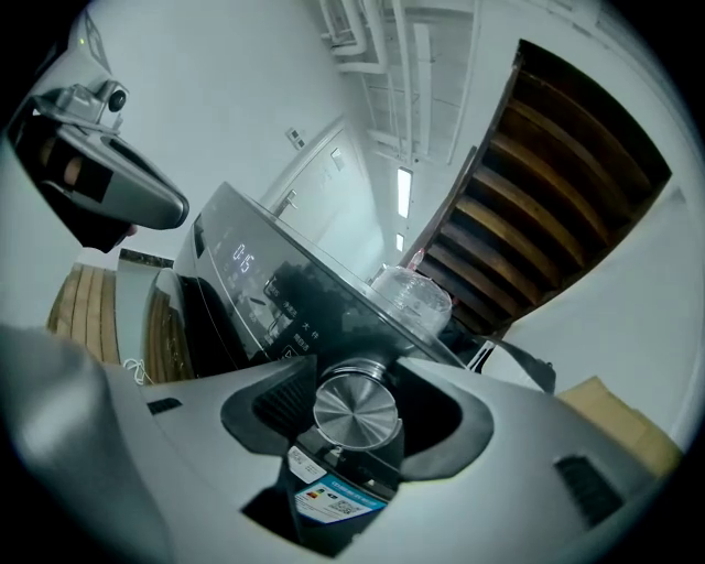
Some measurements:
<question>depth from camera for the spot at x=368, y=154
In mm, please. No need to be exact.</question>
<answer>The spot at x=368, y=154 sits about 1962mm away.</answer>
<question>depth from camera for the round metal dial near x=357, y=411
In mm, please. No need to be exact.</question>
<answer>The round metal dial near x=357, y=411 sits about 88mm away.</answer>
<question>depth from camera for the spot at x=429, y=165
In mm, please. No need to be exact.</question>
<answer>The spot at x=429, y=165 sits about 1821mm away.</answer>
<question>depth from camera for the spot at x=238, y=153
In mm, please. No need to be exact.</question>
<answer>The spot at x=238, y=153 sits about 912mm away.</answer>
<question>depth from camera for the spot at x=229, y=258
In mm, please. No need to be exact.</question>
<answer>The spot at x=229, y=258 sits about 172mm away.</answer>
